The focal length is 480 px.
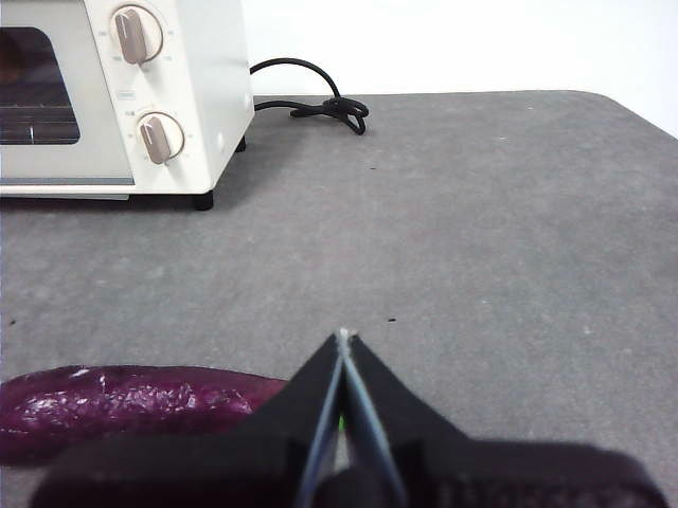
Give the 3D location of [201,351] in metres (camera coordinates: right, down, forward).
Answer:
(-0.089, 0.061, 0.294)

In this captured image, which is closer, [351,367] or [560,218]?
[351,367]

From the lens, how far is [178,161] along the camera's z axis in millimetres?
391

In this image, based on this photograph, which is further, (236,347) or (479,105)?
(479,105)

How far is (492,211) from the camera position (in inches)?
17.29

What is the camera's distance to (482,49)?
72.3 cm

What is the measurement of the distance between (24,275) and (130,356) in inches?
5.37

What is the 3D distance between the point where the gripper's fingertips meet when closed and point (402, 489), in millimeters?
67

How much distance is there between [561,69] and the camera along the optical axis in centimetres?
73.6

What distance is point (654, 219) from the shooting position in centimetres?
42.3

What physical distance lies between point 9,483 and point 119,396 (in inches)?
2.68

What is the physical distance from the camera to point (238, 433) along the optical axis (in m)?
0.077

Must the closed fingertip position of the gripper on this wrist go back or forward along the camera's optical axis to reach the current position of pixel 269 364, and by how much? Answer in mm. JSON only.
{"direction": "forward", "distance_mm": 152}

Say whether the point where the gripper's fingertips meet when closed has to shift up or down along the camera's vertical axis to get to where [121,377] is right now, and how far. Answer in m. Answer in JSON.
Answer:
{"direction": "down", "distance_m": 0.033}

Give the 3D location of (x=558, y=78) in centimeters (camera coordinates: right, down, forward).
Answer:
(32.7, -27.0, 74.4)

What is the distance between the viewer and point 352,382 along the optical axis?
0.345 feet

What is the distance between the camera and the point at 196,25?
0.368m

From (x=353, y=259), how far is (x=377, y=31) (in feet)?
1.554

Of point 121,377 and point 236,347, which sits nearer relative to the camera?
point 121,377

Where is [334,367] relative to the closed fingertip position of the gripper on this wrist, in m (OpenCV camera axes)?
(-0.003, 0.000, -0.029)

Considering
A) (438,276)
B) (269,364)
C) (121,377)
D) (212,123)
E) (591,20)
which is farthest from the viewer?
(591,20)

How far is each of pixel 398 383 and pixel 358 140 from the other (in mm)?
524

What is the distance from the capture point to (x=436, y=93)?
76.3 cm

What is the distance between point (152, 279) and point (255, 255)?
78mm

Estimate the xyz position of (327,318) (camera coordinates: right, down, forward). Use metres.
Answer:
(-0.013, 0.044, 0.319)

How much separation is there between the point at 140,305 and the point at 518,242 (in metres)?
0.294

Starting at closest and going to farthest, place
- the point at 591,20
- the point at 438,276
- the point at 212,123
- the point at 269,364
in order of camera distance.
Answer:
the point at 269,364 → the point at 438,276 → the point at 212,123 → the point at 591,20
